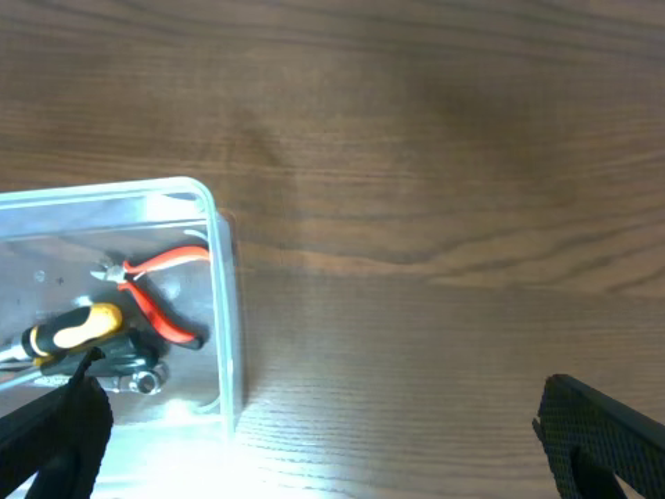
### How far away does pixel column 552, row 69 sit from the point where this was shot, in m? Number only.
0.379

### How far away does pixel column 549, row 100 sit from the point where this was shot, in m? Number only.
0.377

### How far away does pixel column 417, row 125 sit from the point where this was shot, in m? Number only.
0.376

### How far away does pixel column 130, row 29 sit from the point where this was shot, in m? Number only.
0.384

### How far away does pixel column 75, row 444 sit from the point where this was shot, in m? Number only.
0.082

### How far away does pixel column 200, row 187 sit from the point where this was shot, in m? Number only.
0.270

### Not the pixel distance, the real one: how far is pixel column 200, row 187 from pixel column 549, row 100, in m? Number only.
0.295

### Let me know whether pixel column 568, row 368 is farther from the camera than 0.26 metres. Write 1 for yes and 0 for no.
1

